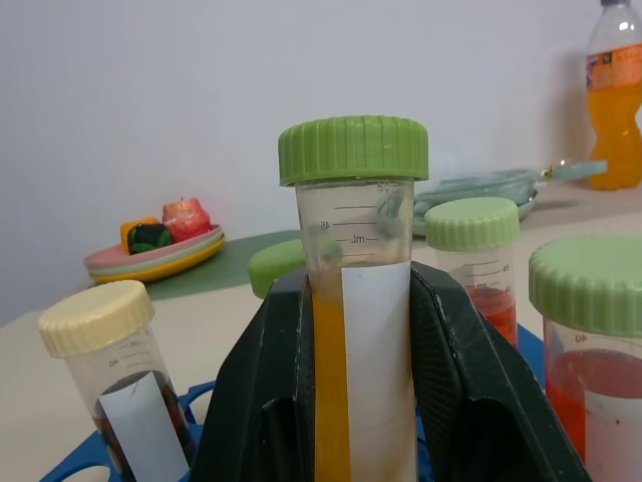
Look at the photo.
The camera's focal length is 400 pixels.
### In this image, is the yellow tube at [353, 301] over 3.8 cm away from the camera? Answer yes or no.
yes

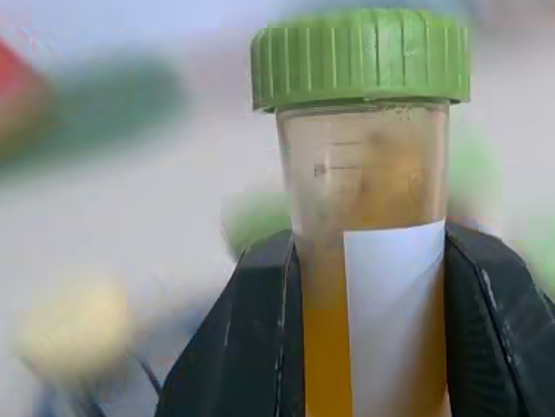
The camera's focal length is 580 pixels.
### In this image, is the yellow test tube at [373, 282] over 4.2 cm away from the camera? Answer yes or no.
yes

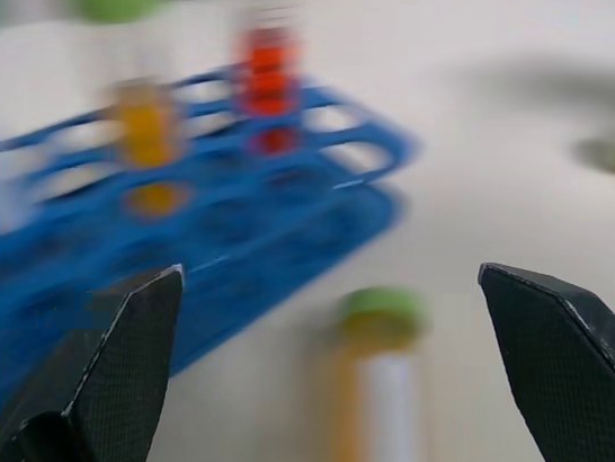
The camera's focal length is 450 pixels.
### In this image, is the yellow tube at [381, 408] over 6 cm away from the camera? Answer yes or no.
yes

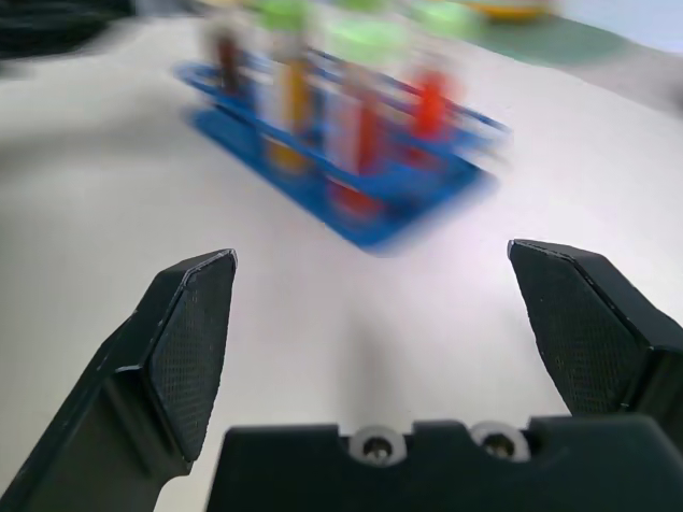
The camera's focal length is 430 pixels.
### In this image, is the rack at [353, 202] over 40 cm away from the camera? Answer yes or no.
no

